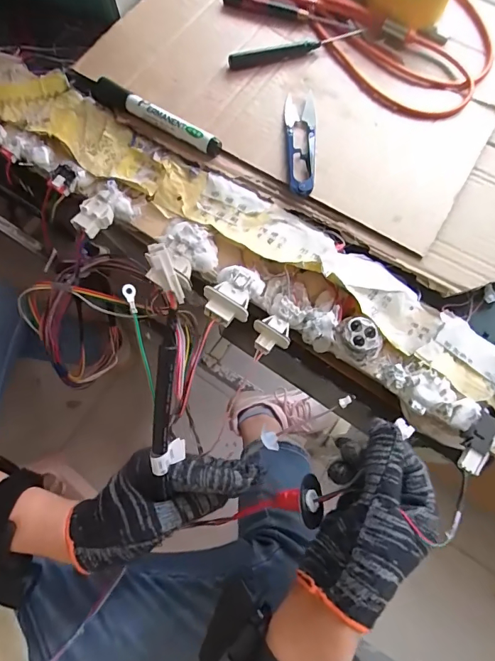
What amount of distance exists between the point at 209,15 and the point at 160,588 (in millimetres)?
621

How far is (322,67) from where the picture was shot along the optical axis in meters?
0.41

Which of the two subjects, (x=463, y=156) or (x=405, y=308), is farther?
(x=463, y=156)

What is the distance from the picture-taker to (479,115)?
0.40 meters

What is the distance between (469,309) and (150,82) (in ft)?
1.22

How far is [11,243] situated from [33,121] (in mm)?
1160

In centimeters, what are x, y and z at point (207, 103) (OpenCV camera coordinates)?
(-4.0, -22.3, 38.8)

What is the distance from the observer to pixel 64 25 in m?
0.49

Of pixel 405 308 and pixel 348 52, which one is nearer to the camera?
pixel 405 308

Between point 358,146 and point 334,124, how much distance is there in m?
0.03

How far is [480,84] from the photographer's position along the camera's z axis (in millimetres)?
418

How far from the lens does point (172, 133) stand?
0.37 m

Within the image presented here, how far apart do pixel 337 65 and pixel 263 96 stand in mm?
93

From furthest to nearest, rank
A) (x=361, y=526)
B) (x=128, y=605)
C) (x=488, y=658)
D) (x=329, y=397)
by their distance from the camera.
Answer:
(x=488, y=658) > (x=329, y=397) > (x=128, y=605) > (x=361, y=526)

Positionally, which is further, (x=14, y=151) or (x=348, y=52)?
(x=348, y=52)

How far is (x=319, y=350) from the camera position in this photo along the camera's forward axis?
32.5 centimetres

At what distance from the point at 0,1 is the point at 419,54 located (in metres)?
0.51

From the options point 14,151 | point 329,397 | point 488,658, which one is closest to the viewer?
point 14,151

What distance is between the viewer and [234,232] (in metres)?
0.34

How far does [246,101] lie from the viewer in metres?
0.39

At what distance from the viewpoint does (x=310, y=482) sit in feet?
1.04

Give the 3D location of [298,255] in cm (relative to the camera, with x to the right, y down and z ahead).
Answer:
(4.3, -6.4, 33.8)

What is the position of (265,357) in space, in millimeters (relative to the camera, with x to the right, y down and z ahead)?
(23, 34, 500)
